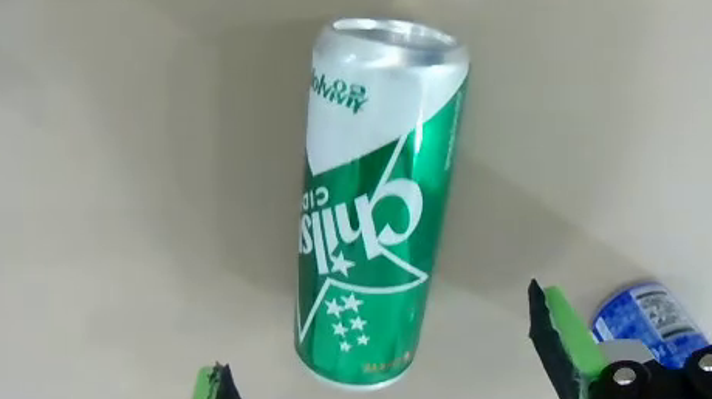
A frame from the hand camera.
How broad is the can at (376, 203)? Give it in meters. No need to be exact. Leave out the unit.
0.05

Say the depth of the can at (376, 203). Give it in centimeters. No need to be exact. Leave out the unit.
18

